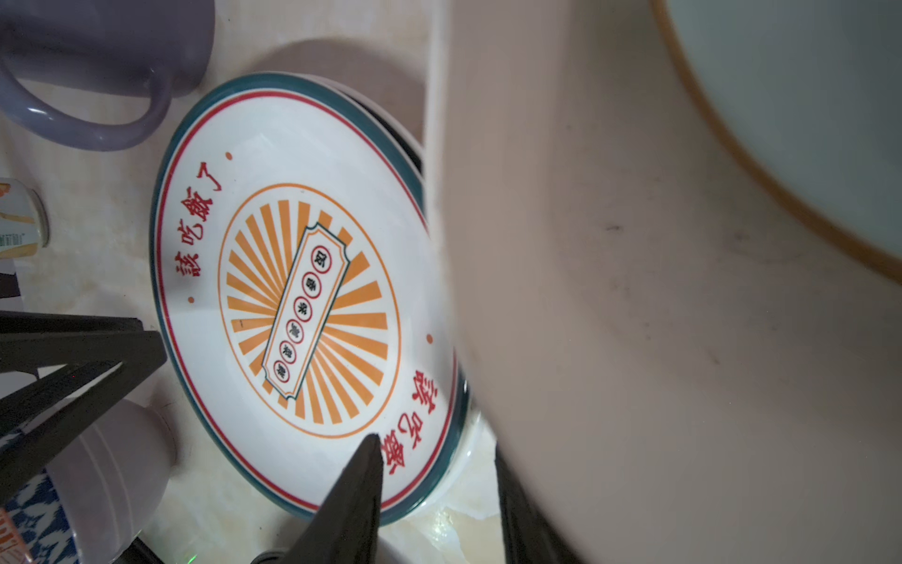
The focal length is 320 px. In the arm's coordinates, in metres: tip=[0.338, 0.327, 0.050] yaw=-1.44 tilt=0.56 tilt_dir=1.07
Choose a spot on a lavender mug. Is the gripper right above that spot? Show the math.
Lavender mug: pixel (129, 48)
Where the gripper would land: (455, 423)
Gap right in the picture: about -0.144 m
Gap up in the picture: about 0.132 m
Picture right, in the arm's axes = (cos(yaw), sin(yaw)) = (cos(-1.44), sin(-1.44)) = (0.130, -0.991)
Picture up, in the arm's axes = (-sin(yaw), cos(yaw)) = (0.991, 0.130)
Move = gap right * picture right + gap up * picture up = -0.144 * (0.130, -0.991) + 0.132 * (0.991, 0.130) = (0.112, 0.160) m
Goal = tip + move = (0.338, 0.327) + (0.112, 0.160) = (0.450, 0.487) m
Length of the move = sqrt(0.112^2 + 0.160^2) = 0.195 m
Lined up (within 0.02 m)? 0.195 >= 0.02, so no
